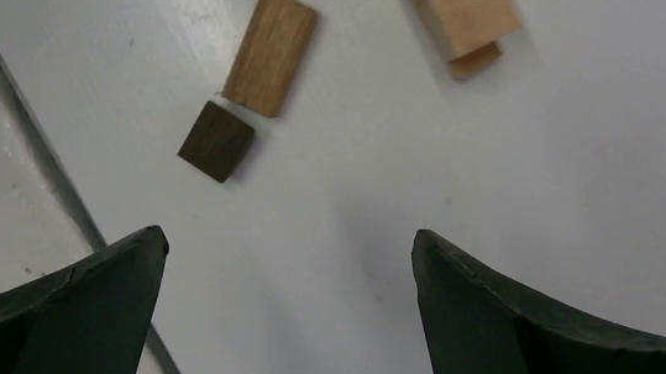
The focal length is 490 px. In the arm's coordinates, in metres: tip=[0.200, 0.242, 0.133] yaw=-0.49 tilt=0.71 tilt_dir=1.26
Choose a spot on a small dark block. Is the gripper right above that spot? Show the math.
Small dark block: at (218, 141)
Spot straight below the gripper: (330, 173)
Offset right in the image ≈ -0.058 m
Offset up in the image ≈ 0.019 m
Image right, in the arm's axes = (cos(yaw), sin(yaw)) = (cos(-0.49), sin(-0.49)) = (0.882, -0.471)
Image up, in the arm's axes = (-sin(yaw), cos(yaw)) = (0.471, 0.882)
Move = offset right × image right + offset up × image up = -0.058 × (0.882, -0.471) + 0.019 × (0.471, 0.882) = (-0.042, 0.044) m
New position = tip + move = (0.200, 0.242) + (-0.042, 0.044) = (0.158, 0.286) m
Length of the move = √((-0.042)² + 0.044²) = 0.061 m
Lined up (within 0.02 m)? 0.061 ≥ 0.02, so no
